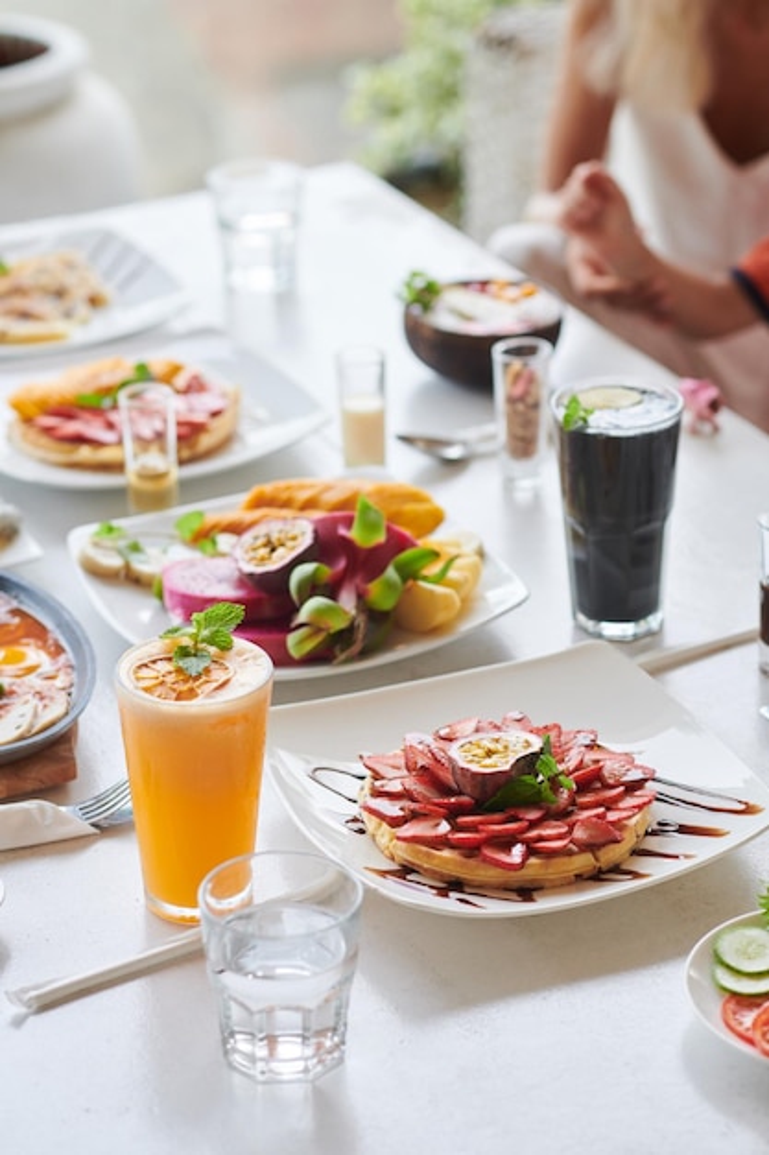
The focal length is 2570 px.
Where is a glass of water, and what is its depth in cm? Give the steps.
Position in the image: (281, 960)
Endpoints: (277, 851), (286, 1082)
Size in the image = √((286 − 277)² + (1082 − 851)²) = 231 px
Physical size ≈ 10.9 cm
Distance from the camera = focal length × physical size ÷ size in the image = 2570 × 10.9 ÷ 231 = 121.3 cm
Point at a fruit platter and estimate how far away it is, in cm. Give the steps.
Position in the image: (301, 571)
Endpoints: (72, 556), (522, 585)
Size in the image = √((522 − 72)² + (585 − 556)²) = 451 px
Physical size ≈ 27.2 cm
Distance from the camera = focal length × physical size ÷ size in the image = 2570 × 27.2 ÷ 451 = 155.0 cm
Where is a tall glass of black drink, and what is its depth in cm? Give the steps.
Position in the image: (616, 499)
Endpoints: (616, 381), (616, 641)
Size in the image = 641 − 381 = 260 px
Physical size ≈ 15.7 cm
Distance from the camera = focal length × physical size ÷ size in the image = 2570 × 15.7 ÷ 260 = 155.2 cm
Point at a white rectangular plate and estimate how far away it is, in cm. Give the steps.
Position in the image: (155, 620)
Endpoints: (82, 576), (520, 602)
Size in the image = √((520 − 82)² + (602 − 576)²) = 439 px
Physical size ≈ 27.1 cm
Distance from the camera = focal length × physical size ÷ size in the image = 2570 × 27.1 ÷ 439 = 158.6 cm
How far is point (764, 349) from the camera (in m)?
2.423
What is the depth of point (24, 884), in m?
1.356
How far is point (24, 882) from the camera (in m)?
1.357
